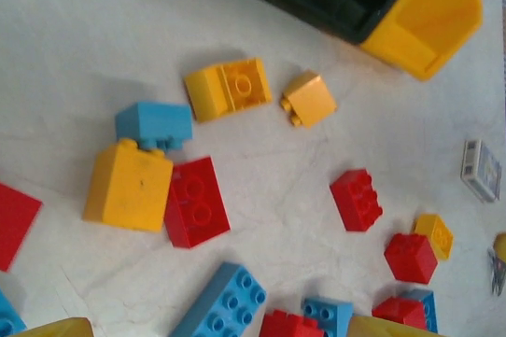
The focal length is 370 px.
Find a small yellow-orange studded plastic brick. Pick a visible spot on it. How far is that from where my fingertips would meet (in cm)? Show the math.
Where the fingertips would meet: pixel (219, 336), depth: about 9.3 cm
Small yellow-orange studded plastic brick: pixel (309, 103), depth: about 27.8 cm
Ahead = object depth - fingertip depth = 27.8 - 9.3 = 18.5 cm
Right of the fingertips: about 7.0 cm
Down from the fingertips: about -10.7 cm
Distance = sqrt(ahead^2 + right^2 + down^2) = sqrt(18.5^2 + 7.0^2 + (-10.7)^2) = 22.5 cm
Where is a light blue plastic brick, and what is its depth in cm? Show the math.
Location: (207, 334)
Edges: (197, 299), (242, 332)
Size in pixels = sqrt((242 - 197)^2 + (332 - 299)^2) = 56 px
Physical size: about 3.5 cm
Depth = focal length * physical size / size in pixels = 370 * 3.5 / 56 = 23.1 cm
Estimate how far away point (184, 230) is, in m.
0.21
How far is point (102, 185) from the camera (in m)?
0.18
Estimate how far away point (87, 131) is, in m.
0.20
